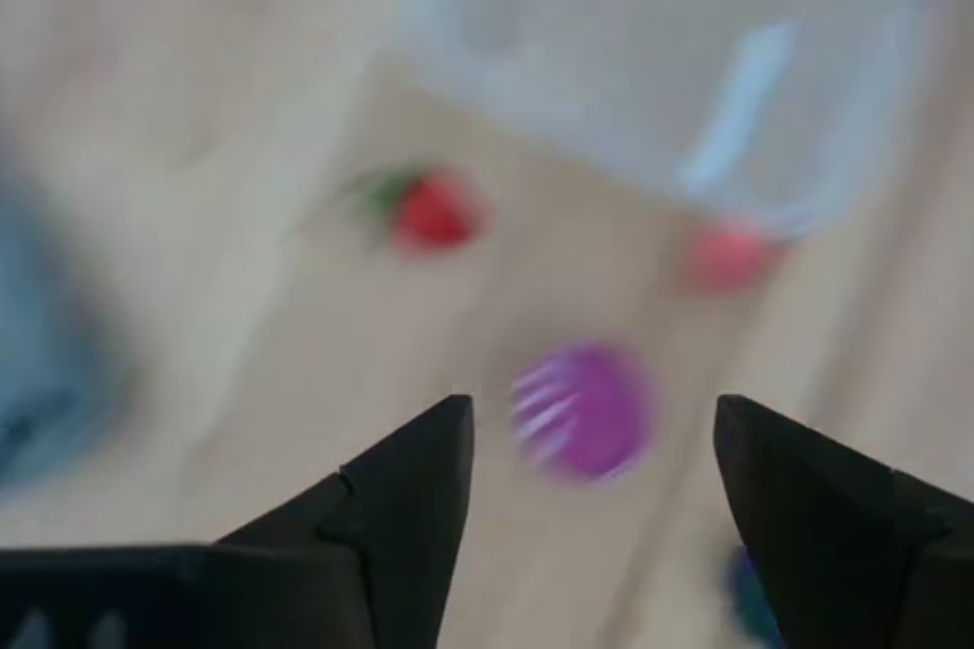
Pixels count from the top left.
[request] How much is the width of the small red strawberry @ <423, 203>? I need it in centimetres. No need to be exact.
[reply] 4
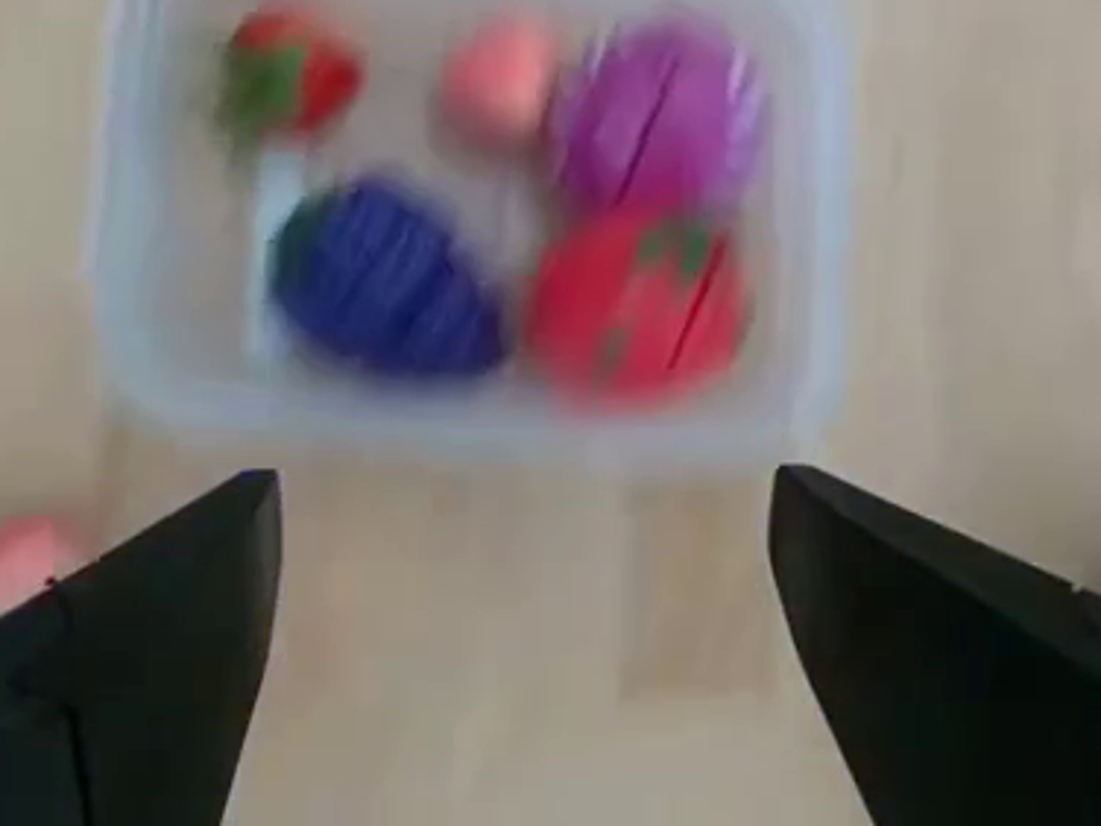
[request] How much is the width of the red strawberry @ <294, 65>? I need it in centimetres. No need to be exact.
[reply] 3
